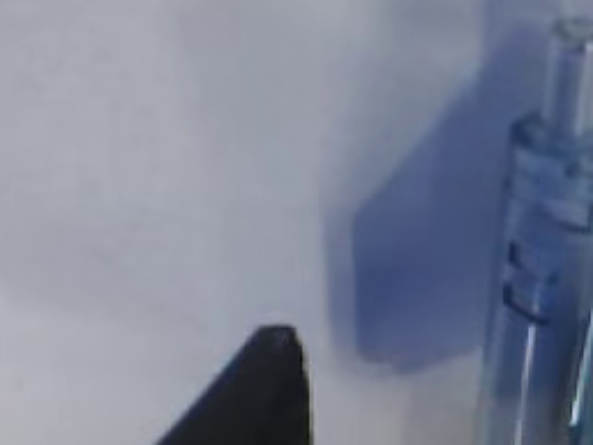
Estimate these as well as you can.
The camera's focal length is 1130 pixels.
How far away does the pen @ (548, 372) sit from the point where this was shot?
a: 20 centimeters
b: 12 centimeters
b: 12 centimeters

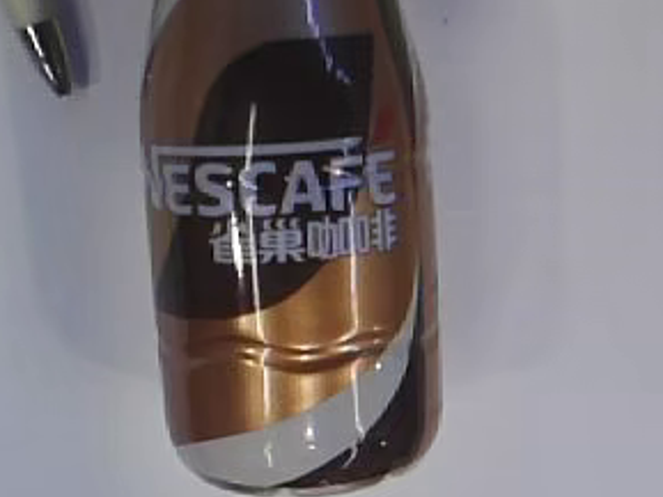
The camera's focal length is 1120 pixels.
How far away does the coffee bottle @ (285, 175) sit from the point where this was shot?
a: 11 centimeters
b: 63 centimeters
c: 20 centimeters
d: 36 centimeters
c: 20 centimeters

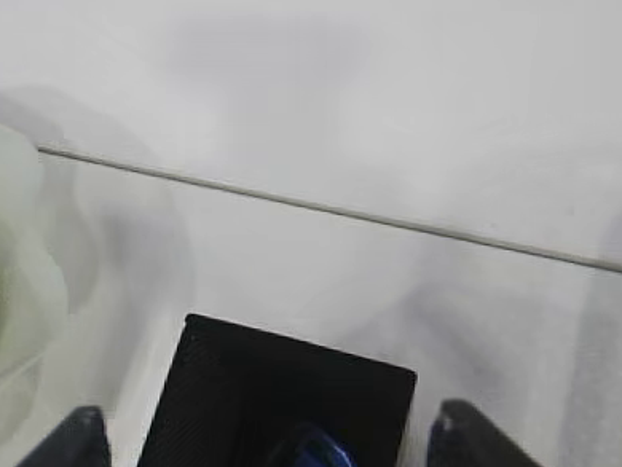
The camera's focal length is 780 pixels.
How far away does the pale green plate @ (31, 252) sit from the point where this was shot?
a: 23 centimeters
b: 32 centimeters
b: 32 centimeters

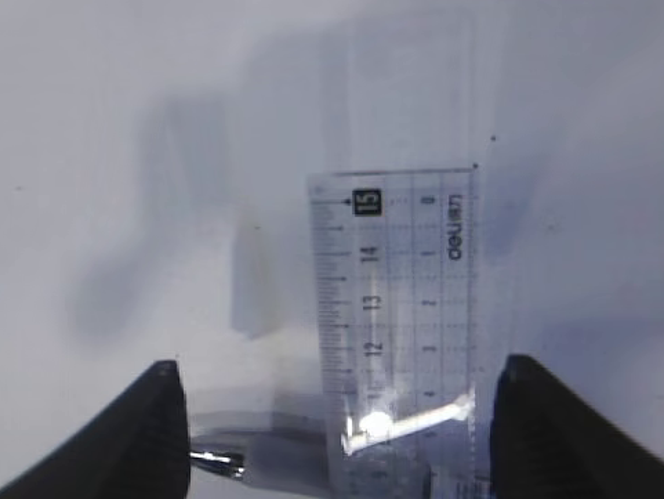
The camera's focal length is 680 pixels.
How far away does the spot at (634, 256) sit from the point where this was shot?
a: 14 centimeters
b: 31 centimeters
c: 6 centimeters
a: 14 centimeters

